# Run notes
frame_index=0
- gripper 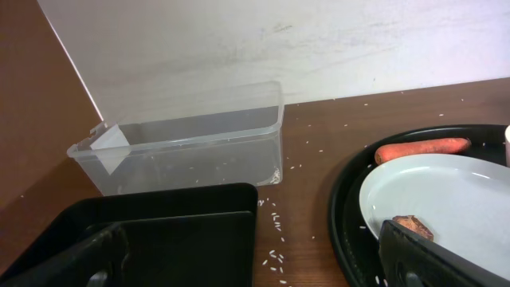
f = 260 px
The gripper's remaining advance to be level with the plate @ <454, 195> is 0.166 metres.
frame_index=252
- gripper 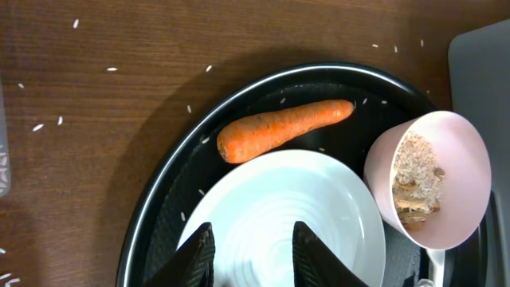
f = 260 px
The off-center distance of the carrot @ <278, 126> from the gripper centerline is 0.018 metres to the right.
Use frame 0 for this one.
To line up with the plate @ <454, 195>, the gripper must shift right.
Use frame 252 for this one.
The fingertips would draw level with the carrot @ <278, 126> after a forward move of 0.111 metres.
